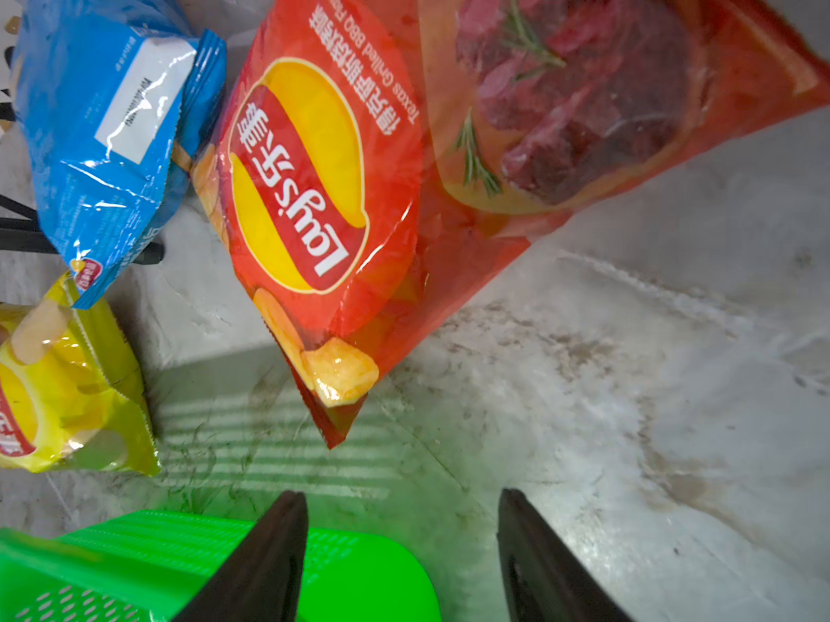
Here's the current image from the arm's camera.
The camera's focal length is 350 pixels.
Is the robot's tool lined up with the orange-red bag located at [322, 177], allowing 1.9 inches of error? No.
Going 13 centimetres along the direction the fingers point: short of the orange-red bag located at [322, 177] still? No.
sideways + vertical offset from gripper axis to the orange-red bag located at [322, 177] Left 1.1 inches and up 2.8 inches.
